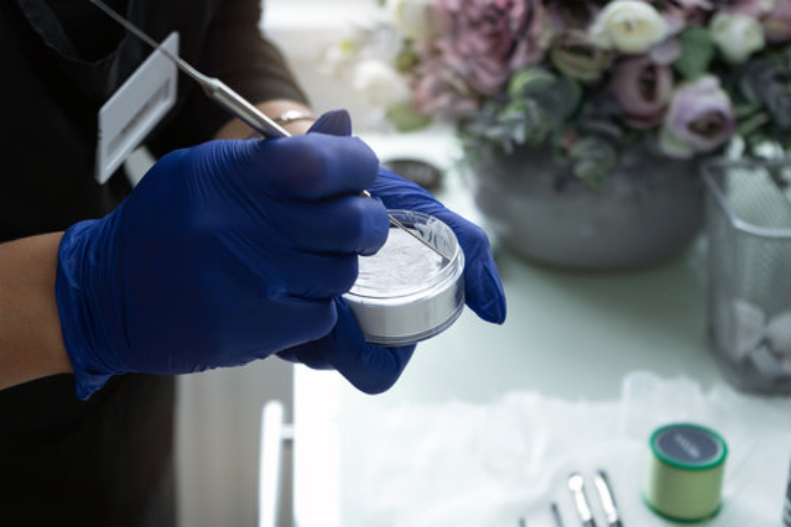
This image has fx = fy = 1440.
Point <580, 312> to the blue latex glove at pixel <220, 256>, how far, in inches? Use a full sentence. From point <580, 312> to the blue latex glove at pixel <220, 256> it is 13.9 inches.
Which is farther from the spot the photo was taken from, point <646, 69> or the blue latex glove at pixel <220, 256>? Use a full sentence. Seen from the camera, of point <646, 69> and the blue latex glove at pixel <220, 256> the further one is point <646, 69>.
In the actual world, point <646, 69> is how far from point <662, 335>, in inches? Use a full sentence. The actual distance between point <646, 69> and point <662, 335> is close to 6.6 inches.
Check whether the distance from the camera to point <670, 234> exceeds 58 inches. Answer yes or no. no
